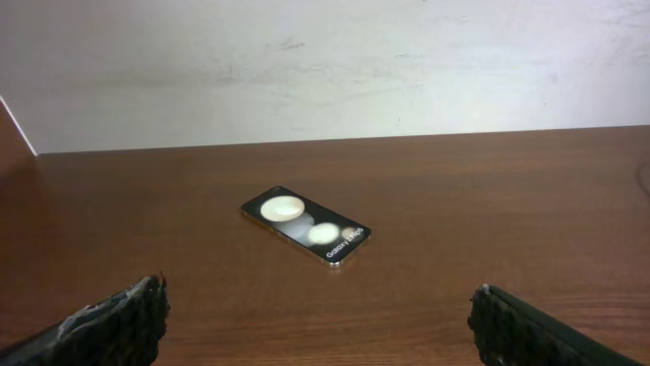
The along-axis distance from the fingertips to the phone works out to 9.8 inches.
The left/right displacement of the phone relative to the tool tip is 0.2 inches left.
